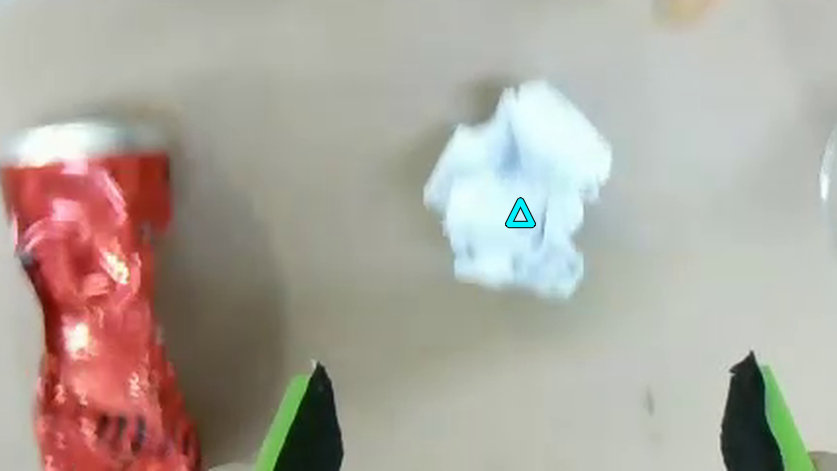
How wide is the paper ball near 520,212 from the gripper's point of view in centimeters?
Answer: Around 4.5 cm
